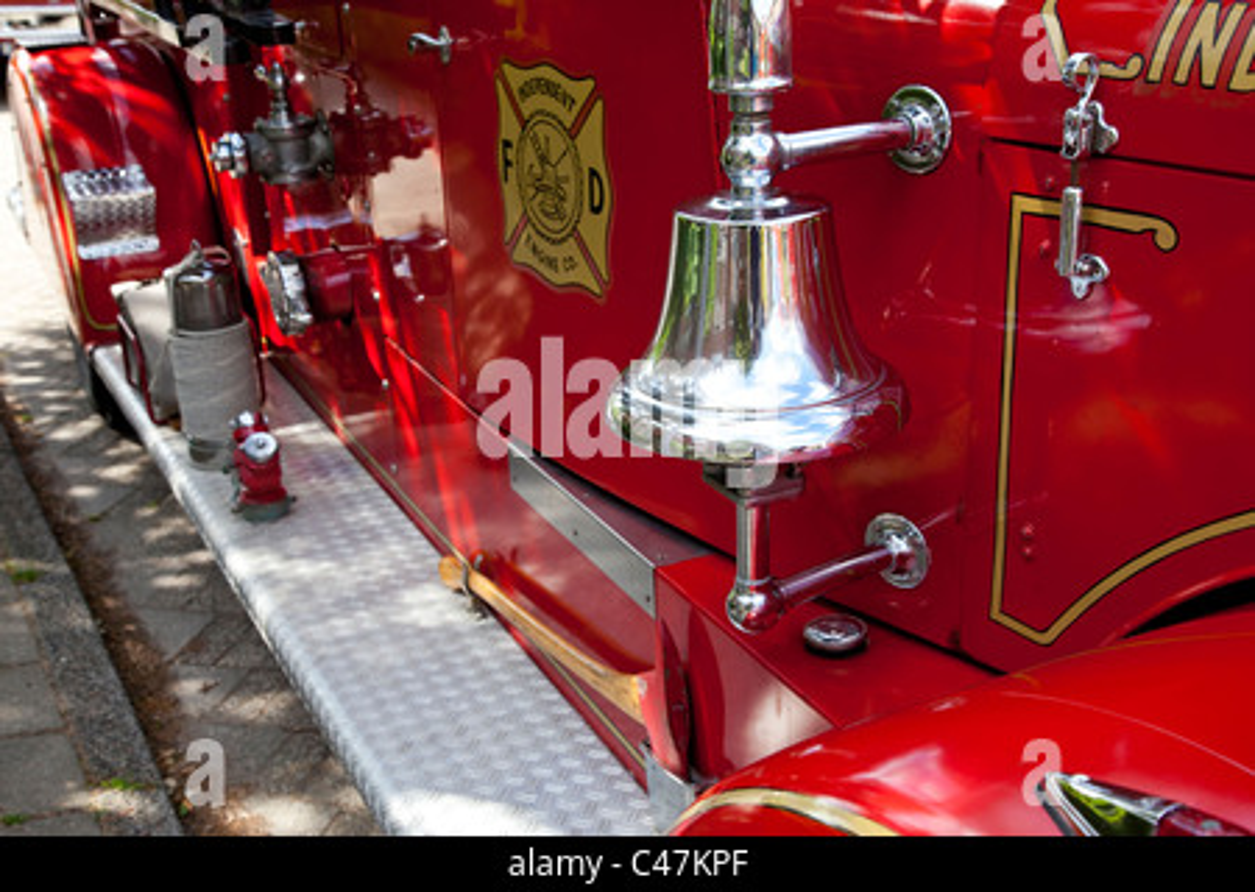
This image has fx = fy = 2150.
Is the fire department emblem @ column 553, row 174 further away from the camera than the diamond plate running board @ column 394, row 648? True or false? false
I want to know how far the chrome bell @ column 754, row 344 is from the camera. Report lengths in feet. 6.8 feet
Work out how far the chrome pipe @ column 846, row 140 is from the fire department emblem @ column 553, row 174. Report lengths in feet. 2.7 feet
